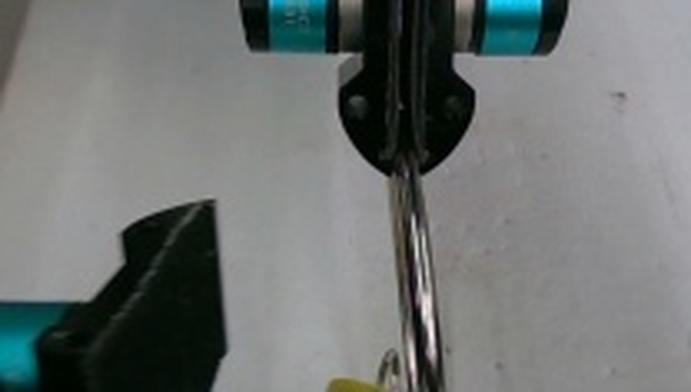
Estimate the distance from the camera to the spot at column 440, row 124. Use cm. Format: JSON
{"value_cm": 11.5}
What's the as-the-crow-flies distance from the spot at column 44, row 267 to the spot at column 64, row 157, in cm? Format: JSON
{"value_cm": 5.0}
What's the camera depth reading for the spot at column 284, row 347, in cm? Format: JSON
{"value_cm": 23.6}
How far is the spot at column 64, row 157 from me, looking through this camera, in cm? Format: JSON
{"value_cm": 28.5}
distance camera the spot at column 44, row 267
Use cm. Format: JSON
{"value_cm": 25.5}
